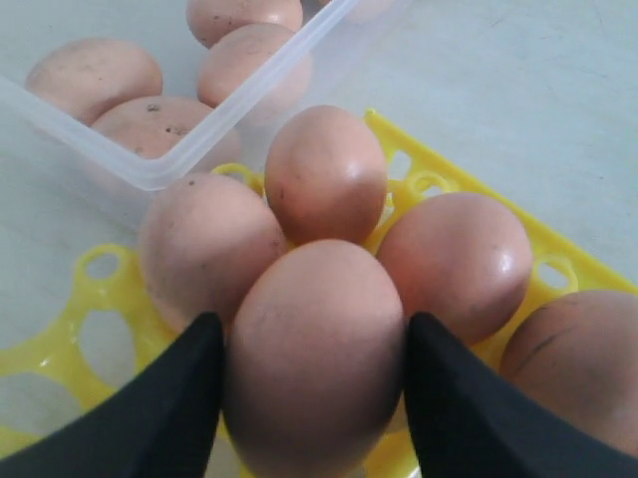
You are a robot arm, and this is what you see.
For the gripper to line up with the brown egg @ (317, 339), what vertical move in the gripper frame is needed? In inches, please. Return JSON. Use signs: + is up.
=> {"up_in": 0.7}
